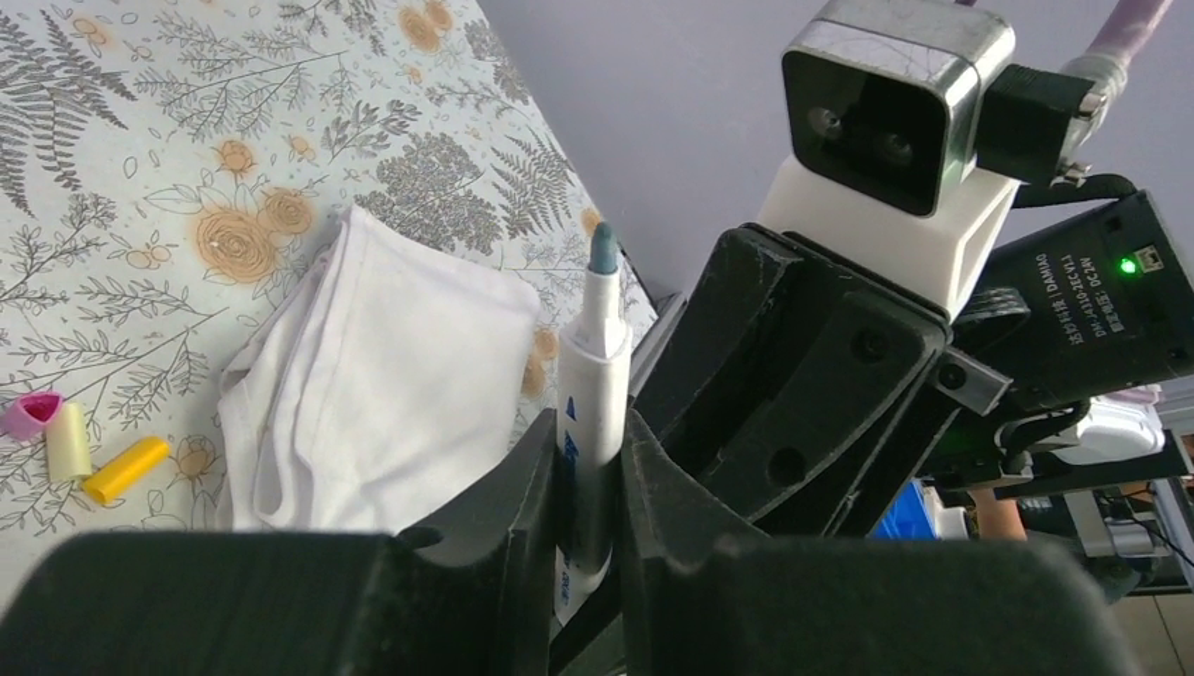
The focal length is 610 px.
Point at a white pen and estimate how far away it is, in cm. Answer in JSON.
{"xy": [599, 334], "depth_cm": 9.7}
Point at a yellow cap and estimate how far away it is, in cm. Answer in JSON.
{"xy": [110, 482], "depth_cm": 24.4}
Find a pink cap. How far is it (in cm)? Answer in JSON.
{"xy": [35, 407], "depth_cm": 22.4}
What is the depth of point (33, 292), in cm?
25.2
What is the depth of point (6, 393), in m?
0.236
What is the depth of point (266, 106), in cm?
36.8
